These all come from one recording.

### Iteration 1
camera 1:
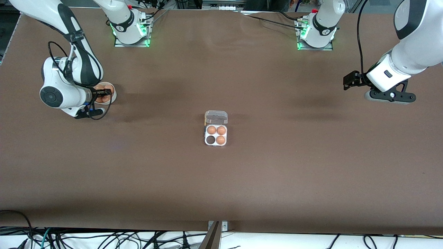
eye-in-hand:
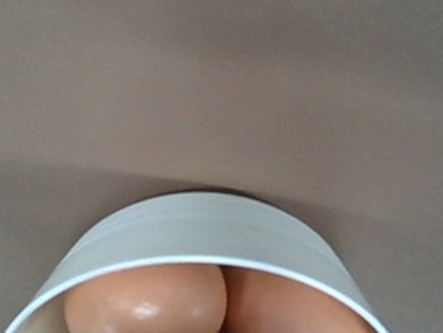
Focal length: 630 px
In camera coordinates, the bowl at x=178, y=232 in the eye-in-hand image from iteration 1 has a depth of 15.7 cm.

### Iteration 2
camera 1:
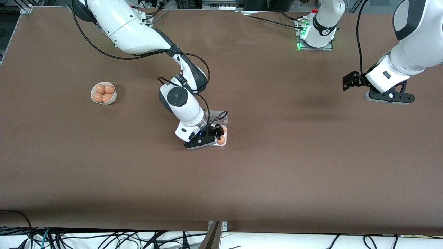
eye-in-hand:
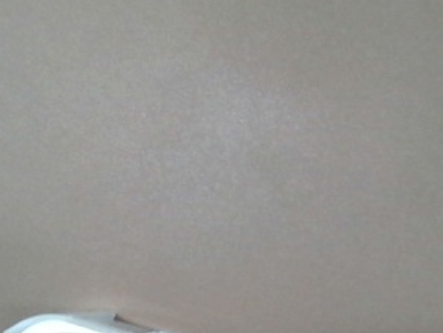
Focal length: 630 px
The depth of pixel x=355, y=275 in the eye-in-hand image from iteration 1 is 20.4 cm.
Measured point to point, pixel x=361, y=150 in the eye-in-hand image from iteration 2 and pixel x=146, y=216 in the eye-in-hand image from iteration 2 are 7.8 cm apart.
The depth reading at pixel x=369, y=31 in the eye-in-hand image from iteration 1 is 16.1 cm.
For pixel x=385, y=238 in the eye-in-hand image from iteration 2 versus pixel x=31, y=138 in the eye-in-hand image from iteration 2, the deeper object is pixel x=31, y=138 in the eye-in-hand image from iteration 2.
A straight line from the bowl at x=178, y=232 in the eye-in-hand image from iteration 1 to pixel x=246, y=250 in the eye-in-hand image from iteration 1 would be 1.9 cm long.
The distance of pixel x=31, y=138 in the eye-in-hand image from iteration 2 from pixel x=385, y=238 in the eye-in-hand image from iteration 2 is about 13.4 cm.
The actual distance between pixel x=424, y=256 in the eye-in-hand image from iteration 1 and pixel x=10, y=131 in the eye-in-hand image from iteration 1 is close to 13.2 cm.
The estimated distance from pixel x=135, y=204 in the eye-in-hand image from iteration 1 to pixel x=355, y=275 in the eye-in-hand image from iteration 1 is 7.6 cm.
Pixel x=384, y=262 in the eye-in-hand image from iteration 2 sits 20.4 cm from the camera.
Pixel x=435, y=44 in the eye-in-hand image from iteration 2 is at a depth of 21.0 cm.
